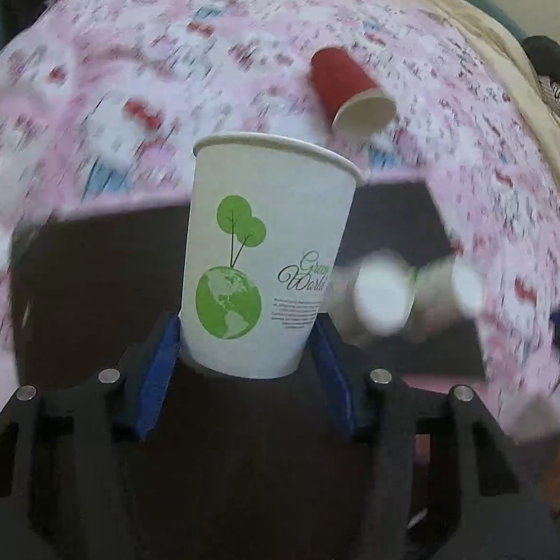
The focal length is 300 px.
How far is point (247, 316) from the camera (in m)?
0.097
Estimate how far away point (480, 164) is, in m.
0.364
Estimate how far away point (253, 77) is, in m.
0.358
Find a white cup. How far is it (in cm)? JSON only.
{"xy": [269, 198], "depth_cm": 9.2}
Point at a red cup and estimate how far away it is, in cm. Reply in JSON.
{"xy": [357, 107], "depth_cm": 29.1}
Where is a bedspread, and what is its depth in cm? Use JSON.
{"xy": [88, 116], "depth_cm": 27.7}
